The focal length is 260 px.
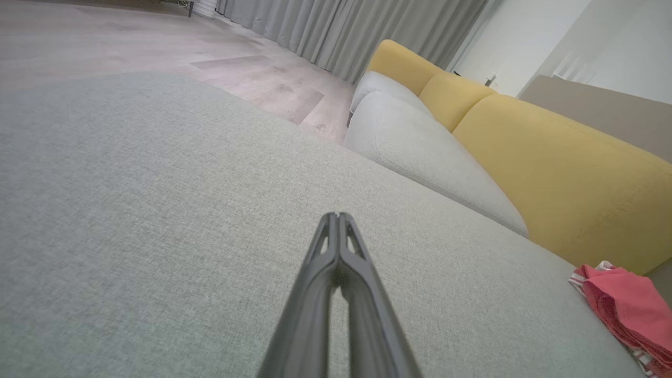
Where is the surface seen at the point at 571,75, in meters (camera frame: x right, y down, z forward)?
(1.437, -0.761, 1.489)

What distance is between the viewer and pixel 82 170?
181mm

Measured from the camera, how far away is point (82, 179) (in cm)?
17.5

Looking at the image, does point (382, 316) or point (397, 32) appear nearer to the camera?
point (382, 316)

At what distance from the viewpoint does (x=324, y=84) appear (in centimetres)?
257.0

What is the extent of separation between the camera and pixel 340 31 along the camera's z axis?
3.149 m

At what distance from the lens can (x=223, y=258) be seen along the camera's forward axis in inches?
6.97

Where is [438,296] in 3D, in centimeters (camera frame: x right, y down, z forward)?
(9.6, 9.1, 23.9)

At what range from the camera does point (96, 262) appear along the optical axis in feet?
0.465

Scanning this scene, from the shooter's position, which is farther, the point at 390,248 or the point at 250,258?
the point at 390,248

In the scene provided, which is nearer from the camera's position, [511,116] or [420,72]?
[511,116]

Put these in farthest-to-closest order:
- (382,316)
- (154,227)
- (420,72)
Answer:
1. (420,72)
2. (154,227)
3. (382,316)

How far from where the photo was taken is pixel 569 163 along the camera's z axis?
76.1 centimetres

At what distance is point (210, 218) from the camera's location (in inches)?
7.73

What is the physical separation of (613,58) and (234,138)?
2153 mm

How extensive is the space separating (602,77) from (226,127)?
208.1cm

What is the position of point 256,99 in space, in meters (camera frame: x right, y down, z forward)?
(-0.455, -0.578, 1.465)

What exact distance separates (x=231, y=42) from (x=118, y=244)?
2.664 metres

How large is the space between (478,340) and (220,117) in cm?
37.2

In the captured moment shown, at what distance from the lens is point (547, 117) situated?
98.0 centimetres

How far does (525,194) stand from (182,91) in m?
1.011

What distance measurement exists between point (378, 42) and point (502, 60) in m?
1.643

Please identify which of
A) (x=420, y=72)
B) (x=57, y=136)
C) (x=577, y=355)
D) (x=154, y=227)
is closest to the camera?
(x=154, y=227)
